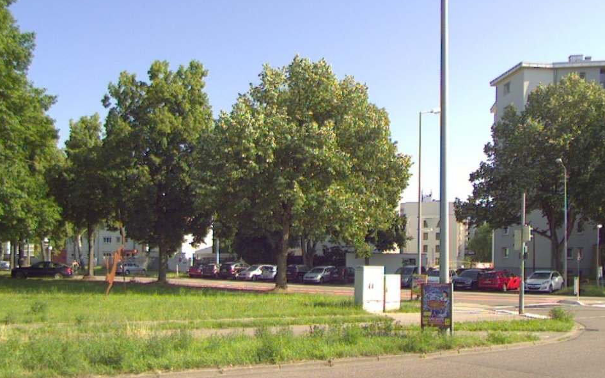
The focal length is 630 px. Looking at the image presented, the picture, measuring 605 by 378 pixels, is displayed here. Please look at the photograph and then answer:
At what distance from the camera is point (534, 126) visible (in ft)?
180

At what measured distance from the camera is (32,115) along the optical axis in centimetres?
3945

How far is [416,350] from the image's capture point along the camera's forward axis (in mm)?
11308

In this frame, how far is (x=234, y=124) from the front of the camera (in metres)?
28.3

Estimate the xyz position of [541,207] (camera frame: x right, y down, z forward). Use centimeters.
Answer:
(2221, 179, 6083)

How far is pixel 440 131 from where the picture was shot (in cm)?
1364

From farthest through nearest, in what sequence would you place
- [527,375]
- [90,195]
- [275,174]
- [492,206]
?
[492,206], [90,195], [275,174], [527,375]

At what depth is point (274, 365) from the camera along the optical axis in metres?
9.36

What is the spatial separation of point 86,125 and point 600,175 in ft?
137

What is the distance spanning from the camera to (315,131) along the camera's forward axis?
28414 millimetres

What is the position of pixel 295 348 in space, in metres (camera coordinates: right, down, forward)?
(-0.12, 2.55, 10.32)

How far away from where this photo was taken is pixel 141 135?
42398 millimetres

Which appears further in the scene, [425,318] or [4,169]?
[4,169]

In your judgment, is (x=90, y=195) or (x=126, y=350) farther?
(x=90, y=195)

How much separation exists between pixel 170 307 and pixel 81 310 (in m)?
2.70

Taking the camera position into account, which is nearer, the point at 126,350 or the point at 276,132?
the point at 126,350

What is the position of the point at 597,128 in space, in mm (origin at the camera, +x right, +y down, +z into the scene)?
(23172, -4452, 52448)

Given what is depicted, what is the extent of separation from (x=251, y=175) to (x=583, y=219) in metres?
53.4

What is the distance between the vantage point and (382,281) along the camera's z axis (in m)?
23.6

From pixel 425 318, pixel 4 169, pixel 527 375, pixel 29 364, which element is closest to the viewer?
pixel 29 364

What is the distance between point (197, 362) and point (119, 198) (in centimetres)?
3045

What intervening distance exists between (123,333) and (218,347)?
69.5 inches

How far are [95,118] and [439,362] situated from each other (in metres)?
42.4
